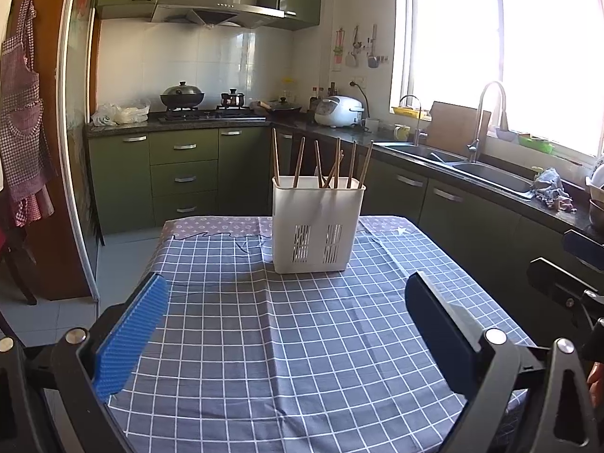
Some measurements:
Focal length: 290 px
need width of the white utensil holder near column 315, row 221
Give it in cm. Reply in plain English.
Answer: The physical width of the white utensil holder near column 315, row 221 comes out to 13.8 cm.
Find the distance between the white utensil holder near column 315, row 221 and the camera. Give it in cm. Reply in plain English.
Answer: Seen from the camera, the white utensil holder near column 315, row 221 lies at a depth of 45.3 cm.
